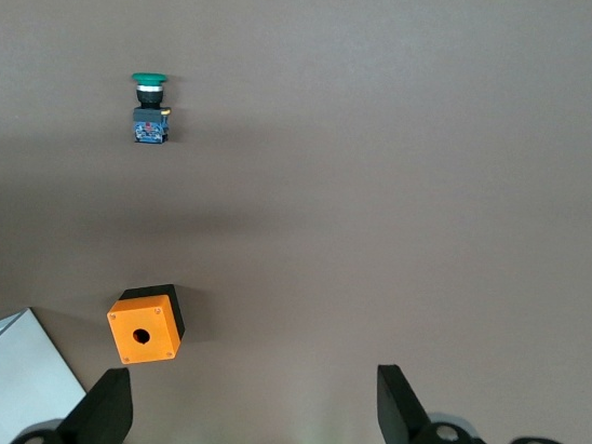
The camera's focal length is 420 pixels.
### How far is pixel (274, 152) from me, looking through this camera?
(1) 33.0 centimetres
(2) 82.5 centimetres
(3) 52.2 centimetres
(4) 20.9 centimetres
(3)

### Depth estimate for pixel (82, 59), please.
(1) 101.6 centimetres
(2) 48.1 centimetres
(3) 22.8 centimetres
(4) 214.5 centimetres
(2)

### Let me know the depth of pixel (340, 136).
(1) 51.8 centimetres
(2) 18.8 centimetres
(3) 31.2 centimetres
(1)

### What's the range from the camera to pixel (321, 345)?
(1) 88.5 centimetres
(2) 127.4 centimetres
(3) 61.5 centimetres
(3)

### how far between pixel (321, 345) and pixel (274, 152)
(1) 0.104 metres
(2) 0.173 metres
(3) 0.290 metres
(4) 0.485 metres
(3)

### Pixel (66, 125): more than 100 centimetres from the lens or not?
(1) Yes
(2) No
(2)

